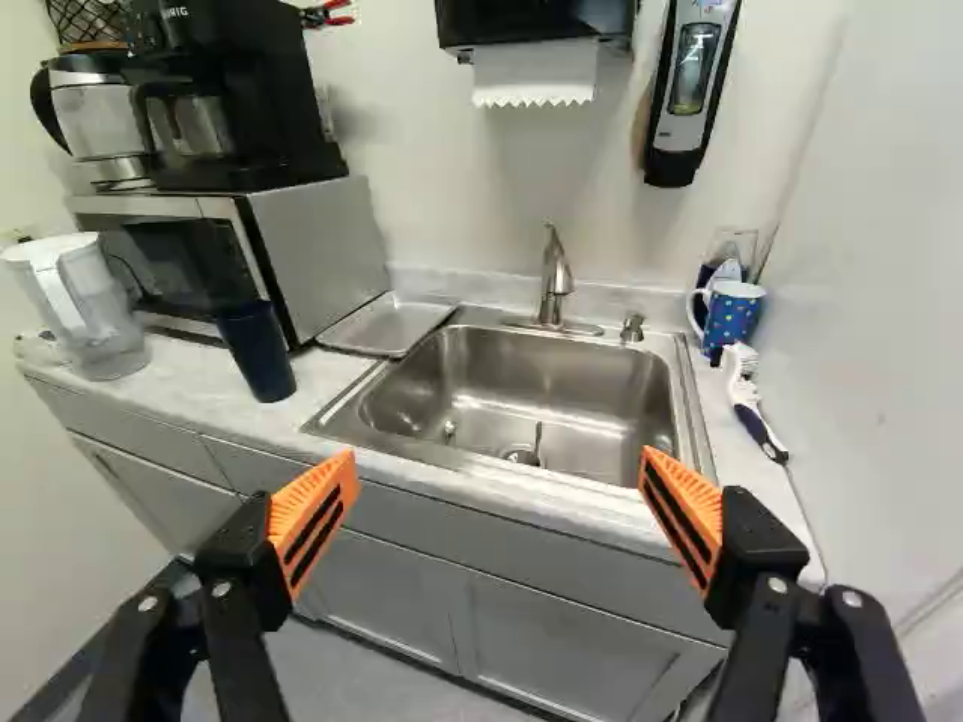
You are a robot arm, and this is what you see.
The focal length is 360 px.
please estimate depth for the counter
A: 682 mm B: 1466 mm
Answer: A
Figure out the length of the cup.
A: 179 mm B: 64 mm C: 107 mm D: 299 mm
Answer: A
Seen from the camera, which is farther off, the dotted mug or the tray?
A: the dotted mug B: the tray
Answer: B
Which of the microwave and the cup is at the greater distance from the camera?
A: the microwave B: the cup
Answer: A
What is the distance between the camera and the sink?
A: 574 mm B: 1413 mm C: 901 mm
Answer: C
